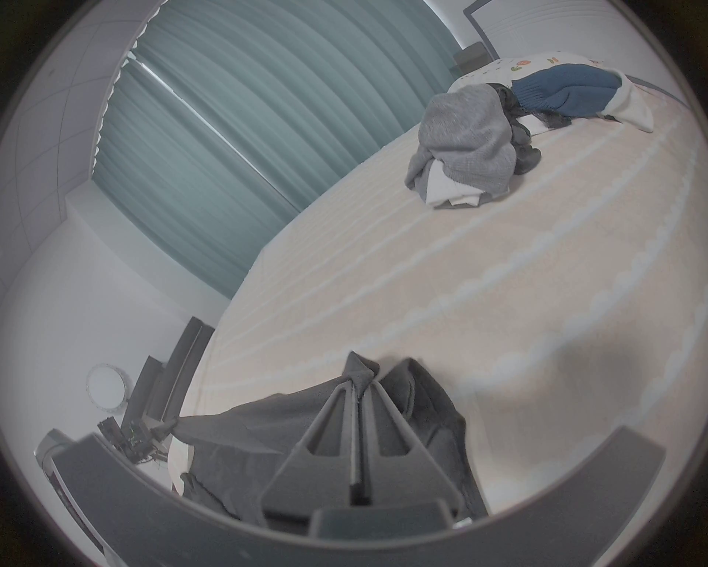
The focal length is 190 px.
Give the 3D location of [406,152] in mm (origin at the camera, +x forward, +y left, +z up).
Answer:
(541, -173, 430)

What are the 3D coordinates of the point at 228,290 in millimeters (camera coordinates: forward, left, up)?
(2184, 1614, -85)

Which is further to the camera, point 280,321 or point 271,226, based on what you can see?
point 271,226

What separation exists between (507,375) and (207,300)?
2709 millimetres

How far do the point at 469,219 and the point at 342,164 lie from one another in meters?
1.287

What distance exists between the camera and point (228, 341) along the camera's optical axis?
56.0 centimetres

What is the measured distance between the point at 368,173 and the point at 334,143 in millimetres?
712

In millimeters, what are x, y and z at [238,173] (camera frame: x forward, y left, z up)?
(1227, 900, 864)

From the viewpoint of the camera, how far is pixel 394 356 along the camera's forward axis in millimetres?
168

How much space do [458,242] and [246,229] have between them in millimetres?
1836

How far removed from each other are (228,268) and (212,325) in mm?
729

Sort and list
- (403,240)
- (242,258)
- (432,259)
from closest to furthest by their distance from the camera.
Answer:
(432,259) < (403,240) < (242,258)

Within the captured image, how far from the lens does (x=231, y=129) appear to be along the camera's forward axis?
0.979m

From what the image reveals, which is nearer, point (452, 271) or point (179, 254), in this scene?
point (452, 271)

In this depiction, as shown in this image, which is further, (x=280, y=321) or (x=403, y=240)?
(x=280, y=321)

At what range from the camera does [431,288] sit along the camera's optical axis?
0.607 feet

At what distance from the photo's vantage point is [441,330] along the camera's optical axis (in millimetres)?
153

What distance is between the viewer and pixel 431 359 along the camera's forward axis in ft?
0.470

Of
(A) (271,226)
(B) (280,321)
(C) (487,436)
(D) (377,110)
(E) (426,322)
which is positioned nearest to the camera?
(C) (487,436)

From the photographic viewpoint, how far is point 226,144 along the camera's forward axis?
1.055 metres

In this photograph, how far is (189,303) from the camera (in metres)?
1.814

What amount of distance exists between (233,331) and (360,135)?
134.0 centimetres

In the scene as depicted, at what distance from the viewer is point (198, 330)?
1.806 m
